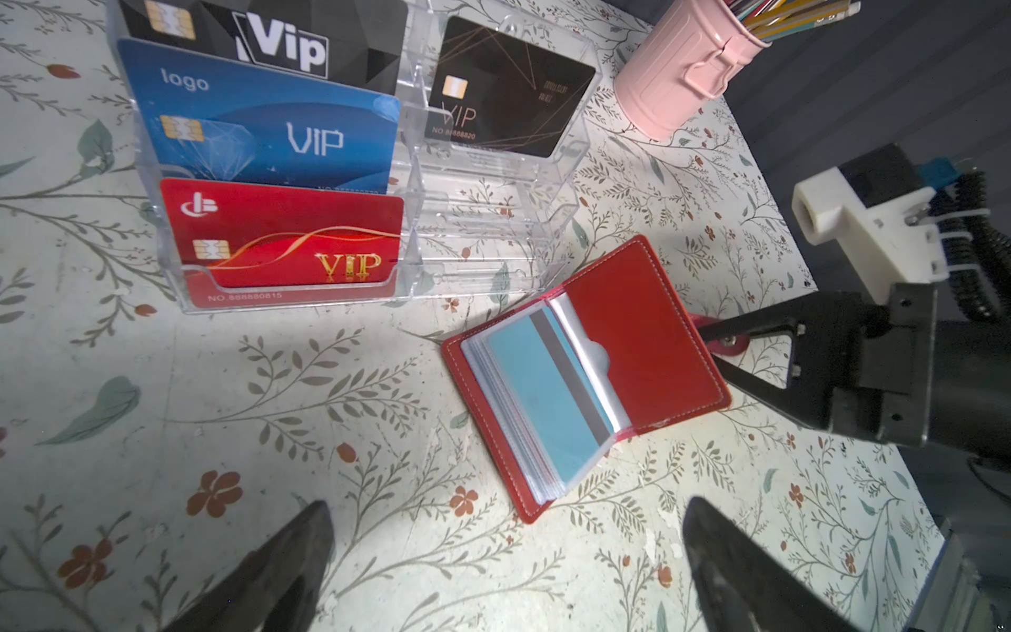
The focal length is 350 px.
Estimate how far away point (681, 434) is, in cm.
27.2
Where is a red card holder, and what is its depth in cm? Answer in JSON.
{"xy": [665, 378], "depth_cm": 21.2}
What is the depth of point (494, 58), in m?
0.168
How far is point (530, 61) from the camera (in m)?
0.174
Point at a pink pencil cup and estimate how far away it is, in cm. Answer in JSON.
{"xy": [700, 45], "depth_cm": 32.1}
